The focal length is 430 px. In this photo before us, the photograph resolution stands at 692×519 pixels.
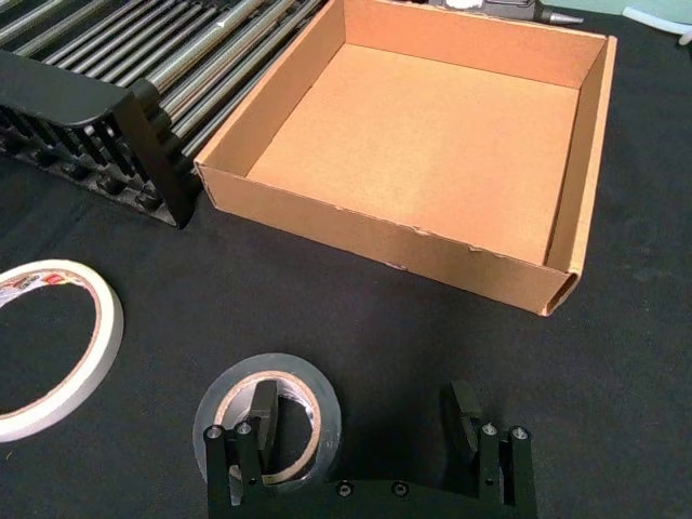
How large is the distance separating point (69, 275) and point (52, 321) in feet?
0.086

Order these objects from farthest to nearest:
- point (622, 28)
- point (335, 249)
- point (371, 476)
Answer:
point (622, 28)
point (335, 249)
point (371, 476)

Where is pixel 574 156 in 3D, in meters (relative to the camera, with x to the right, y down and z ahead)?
(0.137, -0.067, 0.257)

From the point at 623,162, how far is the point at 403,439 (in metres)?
0.224

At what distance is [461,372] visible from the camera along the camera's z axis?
0.200m

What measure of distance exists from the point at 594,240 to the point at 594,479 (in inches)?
4.99

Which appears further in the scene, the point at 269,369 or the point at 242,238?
the point at 242,238

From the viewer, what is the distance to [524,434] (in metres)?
0.150

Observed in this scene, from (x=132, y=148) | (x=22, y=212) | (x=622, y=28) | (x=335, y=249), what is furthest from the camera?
(x=622, y=28)

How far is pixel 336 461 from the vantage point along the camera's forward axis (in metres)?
0.179

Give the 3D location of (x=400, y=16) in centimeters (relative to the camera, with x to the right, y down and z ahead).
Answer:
(4.0, -19.1, 32.4)

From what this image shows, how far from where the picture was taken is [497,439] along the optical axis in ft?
0.495

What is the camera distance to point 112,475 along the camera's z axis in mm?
182

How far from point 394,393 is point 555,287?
3.45 inches

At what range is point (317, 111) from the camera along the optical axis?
1.014ft

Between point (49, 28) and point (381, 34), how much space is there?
27.2 cm

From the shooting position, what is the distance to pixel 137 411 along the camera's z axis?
0.196 meters

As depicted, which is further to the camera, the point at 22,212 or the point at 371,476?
the point at 22,212

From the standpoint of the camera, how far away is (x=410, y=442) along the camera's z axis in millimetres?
184

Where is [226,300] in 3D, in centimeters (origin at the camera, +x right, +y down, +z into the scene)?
(-6.5, 1.8, 22.7)

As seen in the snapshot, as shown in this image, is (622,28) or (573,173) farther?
(622,28)

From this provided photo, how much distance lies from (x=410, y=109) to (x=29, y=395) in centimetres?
28.4

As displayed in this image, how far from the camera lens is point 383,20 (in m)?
0.331
